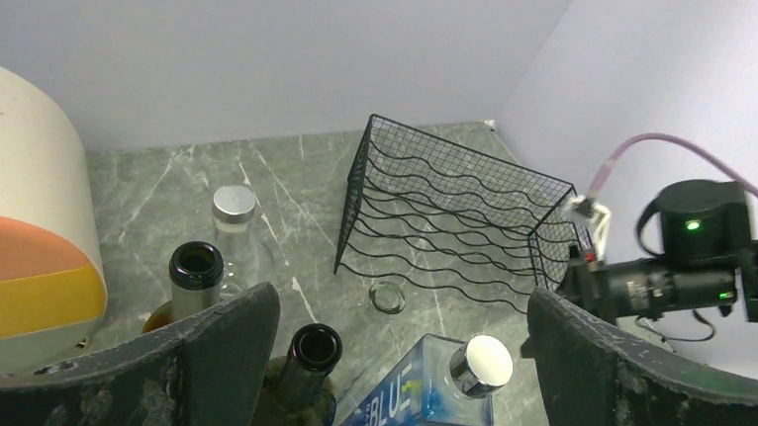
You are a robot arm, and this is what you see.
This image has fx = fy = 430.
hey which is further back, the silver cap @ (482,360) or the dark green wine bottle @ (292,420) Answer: the dark green wine bottle
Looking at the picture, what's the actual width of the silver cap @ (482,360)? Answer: 3.9 centimetres
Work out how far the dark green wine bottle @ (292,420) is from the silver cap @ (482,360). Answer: 14.6 centimetres
